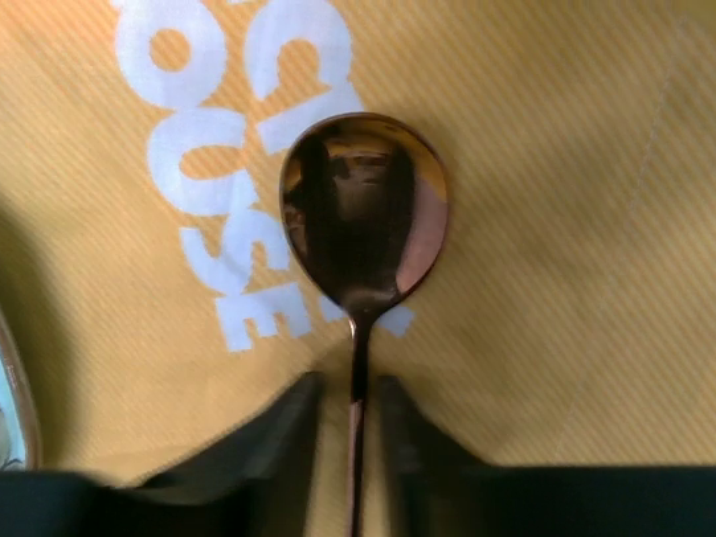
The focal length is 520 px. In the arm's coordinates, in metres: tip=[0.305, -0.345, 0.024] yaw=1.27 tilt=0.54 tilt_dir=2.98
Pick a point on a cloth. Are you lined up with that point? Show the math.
Cloth: at (602, 316)
Spot straight below the gripper: (350, 384)
Gap right in the image ≈ 0.064 m
Gap up in the image ≈ 0.025 m
Image right, in the arm's axes = (cos(yaw), sin(yaw)) = (cos(1.27), sin(1.27)) = (0.296, 0.955)
Image up, in the arm's axes = (-sin(yaw), cos(yaw)) = (-0.955, 0.296)
Move = gap right · image right + gap up · image up = 0.064 · (0.296, 0.955) + 0.025 · (-0.955, 0.296) = (-0.005, 0.069) m
Goal = tip + move = (0.305, -0.345) + (-0.005, 0.069) = (0.300, -0.276) m
Distance to move = √((-0.005)² + 0.069²) = 0.069 m
Lined up (within 0.02 m)? 0.069 ≥ 0.02, so no
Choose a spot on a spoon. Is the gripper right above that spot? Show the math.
Spoon: at (364, 192)
Spot straight below the gripper: (350, 384)
Gap right in the image ≈ 0.006 m
Gap up in the image ≈ 0.055 m
Image right, in the arm's axes = (cos(yaw), sin(yaw)) = (cos(1.27), sin(1.27)) = (0.296, 0.955)
Image up, in the arm's axes = (-sin(yaw), cos(yaw)) = (-0.955, 0.296)
Move = gap right · image right + gap up · image up = 0.006 · (0.296, 0.955) + 0.055 · (-0.955, 0.296) = (-0.051, 0.022) m
Goal = tip + move = (0.305, -0.345) + (-0.051, 0.022) = (0.254, -0.323) m
Distance to move = √((-0.051)² + 0.022²) = 0.056 m
Lined up (within 0.02 m)? 0.056 ≥ 0.02, so no
